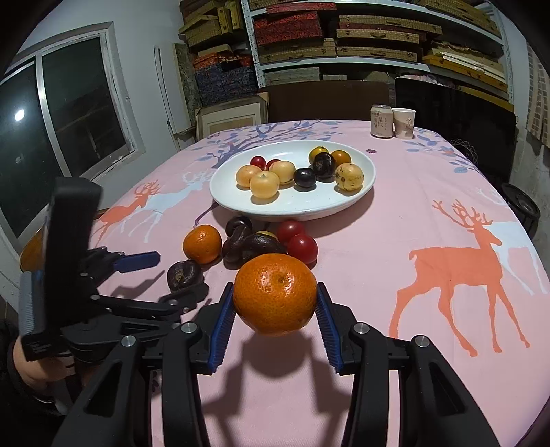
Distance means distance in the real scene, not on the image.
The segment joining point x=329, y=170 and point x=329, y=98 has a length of one hundred eighteen centimetres.
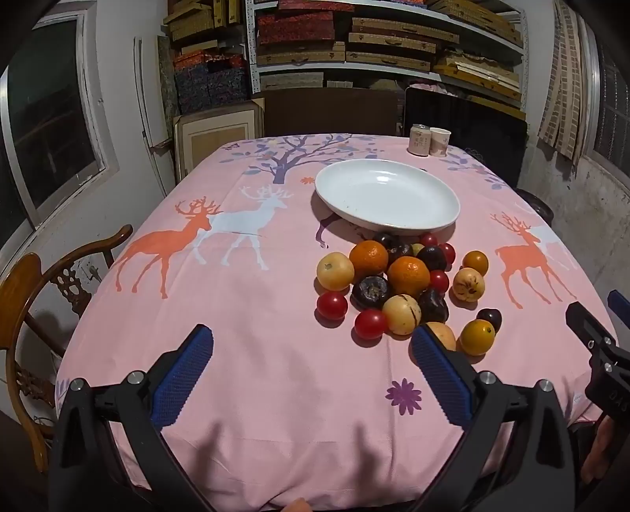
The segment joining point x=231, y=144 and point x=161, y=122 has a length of one hundred three centimetres.
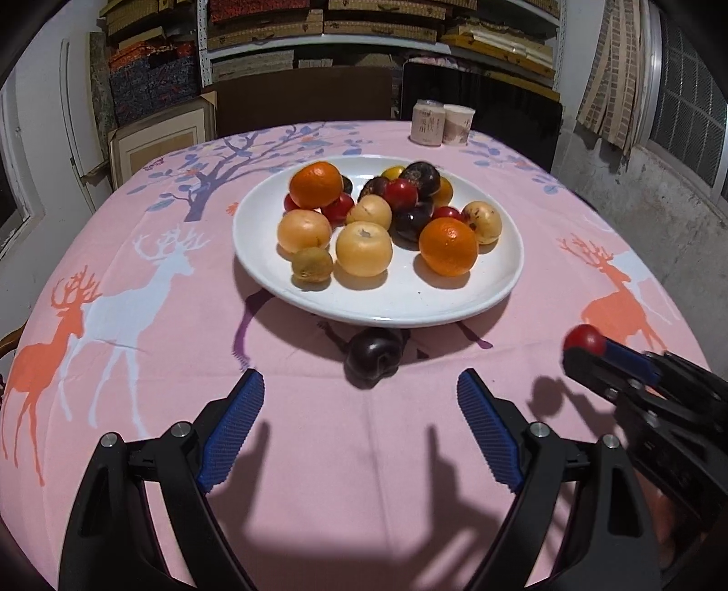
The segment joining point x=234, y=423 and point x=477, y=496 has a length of thirteen centimetres.
